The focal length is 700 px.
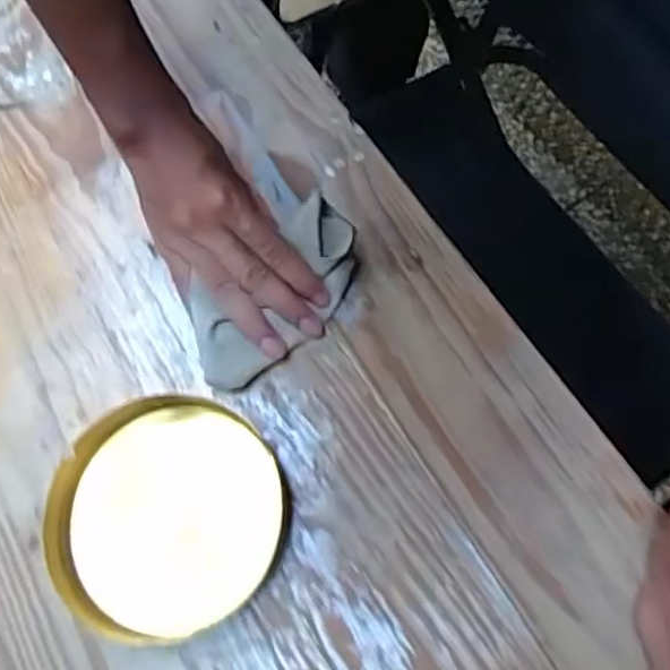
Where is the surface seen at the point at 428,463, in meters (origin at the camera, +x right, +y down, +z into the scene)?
(0.060, 0.080, 0.454)

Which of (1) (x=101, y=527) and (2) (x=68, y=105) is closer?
(1) (x=101, y=527)

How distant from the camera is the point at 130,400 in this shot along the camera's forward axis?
0.481 m

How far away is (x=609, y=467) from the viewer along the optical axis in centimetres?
44.2

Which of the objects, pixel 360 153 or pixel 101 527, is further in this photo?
pixel 360 153

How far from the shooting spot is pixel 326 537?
17.54 inches

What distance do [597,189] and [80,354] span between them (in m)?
0.857

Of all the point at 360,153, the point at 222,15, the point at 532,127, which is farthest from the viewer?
the point at 532,127

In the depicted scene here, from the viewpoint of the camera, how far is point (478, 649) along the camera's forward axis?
420 millimetres

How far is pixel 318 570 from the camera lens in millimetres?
440

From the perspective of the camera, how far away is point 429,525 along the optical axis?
443 mm

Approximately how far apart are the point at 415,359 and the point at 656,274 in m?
0.698

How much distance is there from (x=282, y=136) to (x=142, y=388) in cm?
21.5

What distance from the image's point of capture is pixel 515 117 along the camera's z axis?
111.9 cm

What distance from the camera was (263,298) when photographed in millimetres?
465

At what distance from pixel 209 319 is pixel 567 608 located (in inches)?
10.88

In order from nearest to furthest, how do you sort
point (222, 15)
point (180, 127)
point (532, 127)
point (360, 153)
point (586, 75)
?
point (180, 127)
point (360, 153)
point (222, 15)
point (586, 75)
point (532, 127)

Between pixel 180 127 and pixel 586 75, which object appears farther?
pixel 586 75

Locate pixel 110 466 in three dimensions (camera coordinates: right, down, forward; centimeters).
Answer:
(-14.3, 8.2, 46.7)

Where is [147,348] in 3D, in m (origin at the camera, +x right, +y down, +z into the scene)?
(-0.128, 0.007, 0.493)

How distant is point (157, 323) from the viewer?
0.498m

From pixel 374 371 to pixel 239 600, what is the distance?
16.0cm

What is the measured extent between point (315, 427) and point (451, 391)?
0.092 metres
